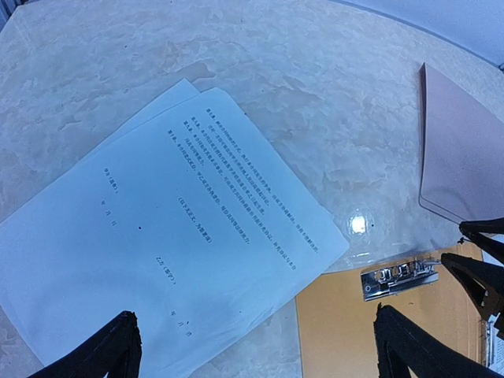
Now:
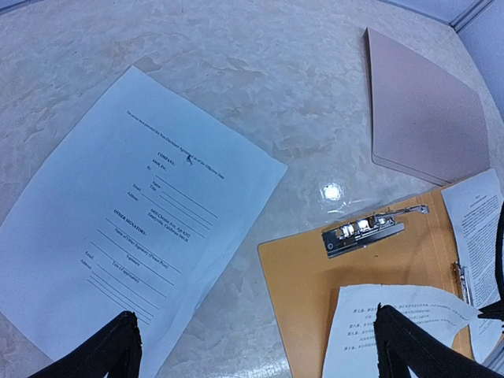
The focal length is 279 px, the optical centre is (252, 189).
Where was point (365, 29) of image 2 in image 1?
[422, 64]
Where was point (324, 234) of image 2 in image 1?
[363, 275]
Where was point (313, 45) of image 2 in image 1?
[370, 74]
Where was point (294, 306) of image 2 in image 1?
[322, 347]
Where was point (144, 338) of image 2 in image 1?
[157, 358]
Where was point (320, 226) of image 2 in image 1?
[361, 266]
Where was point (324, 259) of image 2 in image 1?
[360, 302]
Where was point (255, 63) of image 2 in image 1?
[312, 85]
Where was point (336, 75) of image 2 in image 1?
[392, 109]
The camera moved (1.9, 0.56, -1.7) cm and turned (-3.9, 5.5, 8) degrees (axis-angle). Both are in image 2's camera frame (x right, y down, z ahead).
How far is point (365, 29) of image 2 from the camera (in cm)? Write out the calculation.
In image 1: (422, 64)
Lens distortion: too large to triangulate
Depth ≈ 38.8 cm
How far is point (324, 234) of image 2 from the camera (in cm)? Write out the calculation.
In image 1: (363, 275)
Lens distortion: too large to triangulate
Depth ≈ 28.0 cm
